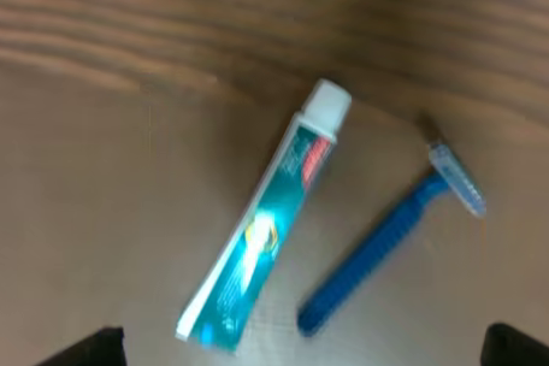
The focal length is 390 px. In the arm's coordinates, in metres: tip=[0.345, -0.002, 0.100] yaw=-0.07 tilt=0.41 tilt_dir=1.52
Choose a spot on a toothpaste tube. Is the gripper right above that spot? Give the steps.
Toothpaste tube: at (214, 316)
Where the gripper would land: (296, 262)
Gap right in the picture ≈ -0.040 m
Gap up in the picture ≈ -0.027 m
Picture right, in the arm's axes = (cos(yaw), sin(yaw)) = (cos(-0.07), sin(-0.07)) = (0.998, -0.070)
Picture up, in the arm's axes = (-sin(yaw), cos(yaw)) = (0.070, 0.998)
Move = gap right * picture right + gap up * picture up = -0.040 * (0.998, -0.070) + (-0.027) * (0.070, 0.998) = (-0.042, -0.024) m
Goal = tip + move = (0.345, -0.002) + (-0.042, -0.024) = (0.303, -0.026) m
Distance to move = sqrt((-0.042)^2 + (-0.024)^2) = 0.048 m
Lined up (within 0.02 m)? 0.048 >= 0.02, so no
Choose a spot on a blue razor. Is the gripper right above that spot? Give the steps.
Blue razor: at (450, 177)
Where the gripper would land: (296, 262)
Gap right in the picture ≈ 0.079 m
Gap up in the picture ≈ 0.045 m
Picture right, in the arm's axes = (cos(yaw), sin(yaw)) = (cos(-0.07), sin(-0.07)) = (0.998, -0.070)
Picture up, in the arm's axes = (-sin(yaw), cos(yaw)) = (0.070, 0.998)
Move = gap right * picture right + gap up * picture up = 0.079 * (0.998, -0.070) + 0.045 * (0.070, 0.998) = (0.082, 0.039) m
Goal = tip + move = (0.345, -0.002) + (0.082, 0.039) = (0.427, 0.037) m
Distance to move = sqrt(0.082^2 + 0.039^2) = 0.091 m
Lined up (within 0.02 m)? 0.091 >= 0.02, so no
